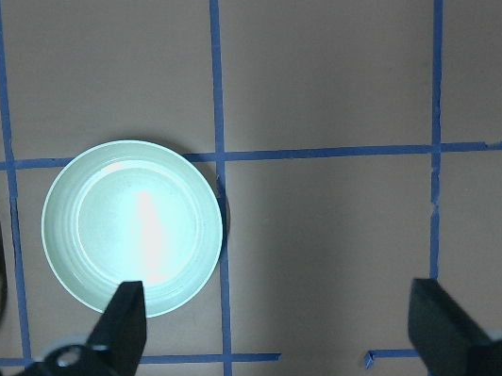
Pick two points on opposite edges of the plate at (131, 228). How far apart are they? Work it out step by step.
Real size ≈ 20.0 cm
Edges: (41, 217), (222, 237)
Size in pixels = √((222 − 41)² + (237 − 217)²) = 182 px
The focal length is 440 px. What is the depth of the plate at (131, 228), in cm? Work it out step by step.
Distance from the camera = focal length × real size / size in pixels = 440 × 20.0 / 182 = 48.4 cm
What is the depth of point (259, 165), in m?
0.49
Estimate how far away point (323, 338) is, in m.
0.52
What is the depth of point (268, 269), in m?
0.51
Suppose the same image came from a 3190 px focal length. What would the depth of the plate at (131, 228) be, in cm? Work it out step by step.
Distance from the camera = focal length × real size / size in pixels = 3190 × 20.0 / 182 = 350.5 cm
